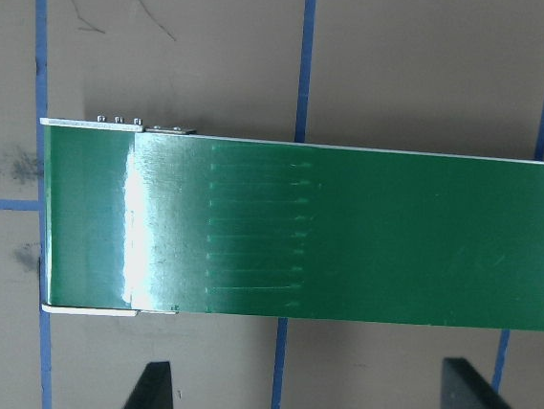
From the lens, pixel x=248, y=349 is about 46.3 centimetres away.
Pixel x=398, y=8 and pixel x=359, y=289 are 26.2 centimetres apart.
The distance from pixel x=414, y=344 to pixel x=414, y=76 is 27.6 centimetres.
The distance between the lens and pixel x=414, y=344 is 47.1 centimetres.
